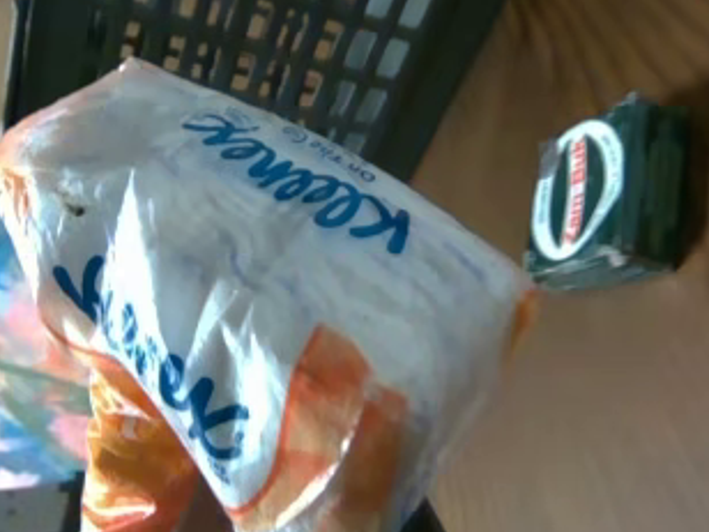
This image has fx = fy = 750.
Operator: Am I right that the spot at (668, 14) is closer to the camera than the spot at (401, 468), or not? Yes or no?
Robot: no
Operator: Work out how far the spot at (146, 325) is from the camera's viewpoint. (in m)
Robot: about 0.077 meters
Operator: What is the direct line distance between the spot at (146, 325) and the spot at (581, 100) in m?
Robot: about 0.314 meters
Operator: How far does the spot at (295, 63) lie from the point of view of this shot in m?
Robot: about 0.464 meters
Operator: dist the spot at (194, 38) to the spot at (401, 468) in m?
Robot: about 0.420 meters
Operator: the depth at the spot at (277, 494) in m?
Robot: about 0.067 meters
